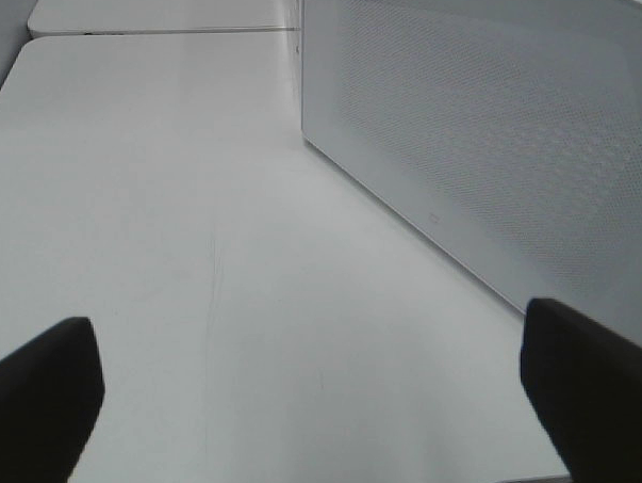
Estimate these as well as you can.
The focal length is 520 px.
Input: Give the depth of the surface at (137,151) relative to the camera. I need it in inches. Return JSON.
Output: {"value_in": 21}
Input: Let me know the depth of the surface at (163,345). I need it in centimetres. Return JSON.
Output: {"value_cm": 41}
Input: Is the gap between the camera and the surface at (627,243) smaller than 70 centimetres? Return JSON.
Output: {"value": true}
